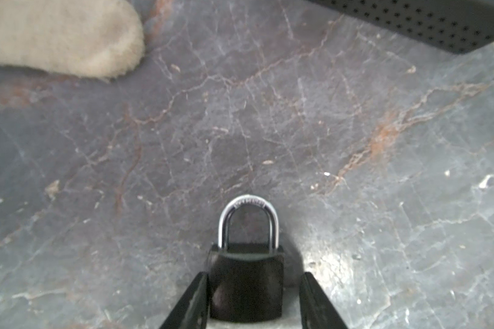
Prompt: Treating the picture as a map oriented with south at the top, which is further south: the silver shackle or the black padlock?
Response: The silver shackle

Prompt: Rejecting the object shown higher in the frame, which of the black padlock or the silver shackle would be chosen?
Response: The black padlock

